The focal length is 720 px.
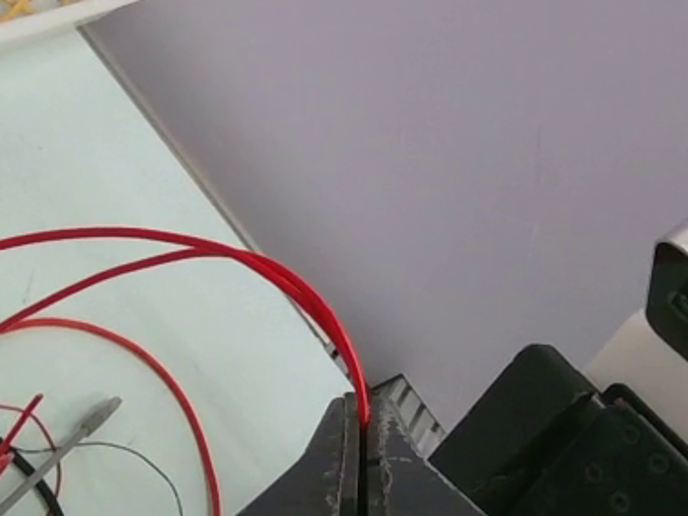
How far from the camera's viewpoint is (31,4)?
0.702 metres

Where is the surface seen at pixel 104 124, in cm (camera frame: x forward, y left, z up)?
(71.4, 23.1, 12.7)

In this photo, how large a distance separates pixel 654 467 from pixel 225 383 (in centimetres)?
51.5

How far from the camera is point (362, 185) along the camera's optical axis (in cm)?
78.8

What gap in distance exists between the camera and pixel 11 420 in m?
0.493

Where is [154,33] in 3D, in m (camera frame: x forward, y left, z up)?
(0.816, 0.208, 0.244)

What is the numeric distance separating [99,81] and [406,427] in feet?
1.625

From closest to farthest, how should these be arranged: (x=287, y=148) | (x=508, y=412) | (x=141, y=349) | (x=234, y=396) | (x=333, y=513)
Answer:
(x=333, y=513)
(x=508, y=412)
(x=141, y=349)
(x=234, y=396)
(x=287, y=148)

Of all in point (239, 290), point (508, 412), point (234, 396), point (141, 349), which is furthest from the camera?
point (239, 290)

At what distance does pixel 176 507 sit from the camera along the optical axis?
55.0 cm

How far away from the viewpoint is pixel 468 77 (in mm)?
702

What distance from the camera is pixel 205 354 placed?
0.655 meters

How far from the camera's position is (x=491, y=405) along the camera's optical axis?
0.645 feet

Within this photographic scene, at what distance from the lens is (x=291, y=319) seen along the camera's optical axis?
30.28 inches

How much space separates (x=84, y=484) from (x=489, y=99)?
0.496m

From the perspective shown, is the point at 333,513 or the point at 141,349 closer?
the point at 333,513

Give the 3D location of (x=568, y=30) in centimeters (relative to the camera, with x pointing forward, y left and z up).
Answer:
(65.1, -20.1, 20.3)

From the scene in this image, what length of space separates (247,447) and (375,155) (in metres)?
0.333

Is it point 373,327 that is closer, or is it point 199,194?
point 199,194

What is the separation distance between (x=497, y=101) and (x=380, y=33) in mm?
133

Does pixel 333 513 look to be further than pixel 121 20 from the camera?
No

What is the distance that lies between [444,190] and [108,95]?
1.154 ft

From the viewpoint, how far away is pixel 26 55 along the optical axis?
683mm
